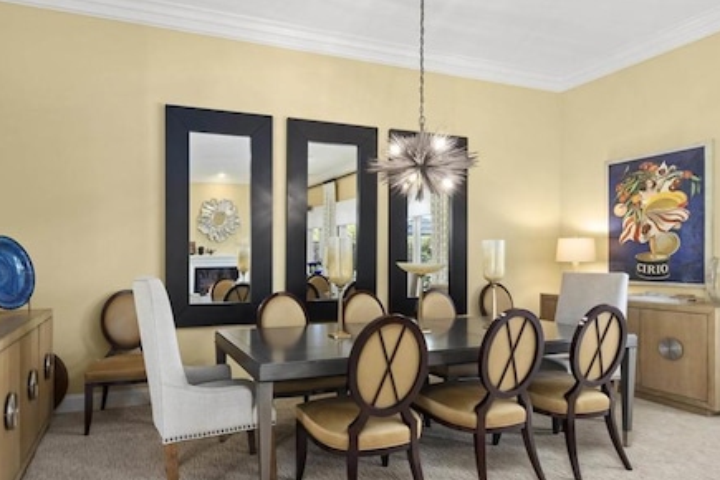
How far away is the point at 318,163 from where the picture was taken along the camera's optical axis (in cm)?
459

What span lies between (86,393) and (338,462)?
5.64 ft

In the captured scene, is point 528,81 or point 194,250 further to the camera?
point 528,81

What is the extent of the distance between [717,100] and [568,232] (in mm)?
1752

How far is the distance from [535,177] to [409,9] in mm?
2469

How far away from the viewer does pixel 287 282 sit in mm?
4410

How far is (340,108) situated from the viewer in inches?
186

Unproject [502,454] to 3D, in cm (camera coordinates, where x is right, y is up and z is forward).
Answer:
(85, -131, 314)

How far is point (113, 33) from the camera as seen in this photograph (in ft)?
12.5

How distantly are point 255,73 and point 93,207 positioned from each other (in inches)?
69.5

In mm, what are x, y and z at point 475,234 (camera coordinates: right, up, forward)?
(1166, 50, 5411)

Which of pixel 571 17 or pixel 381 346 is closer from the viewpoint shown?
pixel 381 346

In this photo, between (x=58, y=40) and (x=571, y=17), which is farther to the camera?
(x=571, y=17)

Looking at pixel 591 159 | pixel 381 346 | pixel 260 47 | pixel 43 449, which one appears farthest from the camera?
pixel 591 159

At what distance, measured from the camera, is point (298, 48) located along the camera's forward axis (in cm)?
453

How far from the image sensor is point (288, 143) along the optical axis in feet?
14.5

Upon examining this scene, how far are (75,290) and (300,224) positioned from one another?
1897 mm

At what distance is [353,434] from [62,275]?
265 cm

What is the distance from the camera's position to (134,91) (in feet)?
12.7

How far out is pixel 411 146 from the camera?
11.0 feet

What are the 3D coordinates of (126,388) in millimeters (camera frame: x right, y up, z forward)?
(-1862, -1179, 3791)

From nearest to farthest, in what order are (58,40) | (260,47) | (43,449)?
(43,449)
(58,40)
(260,47)

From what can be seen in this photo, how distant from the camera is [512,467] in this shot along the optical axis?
9.65ft
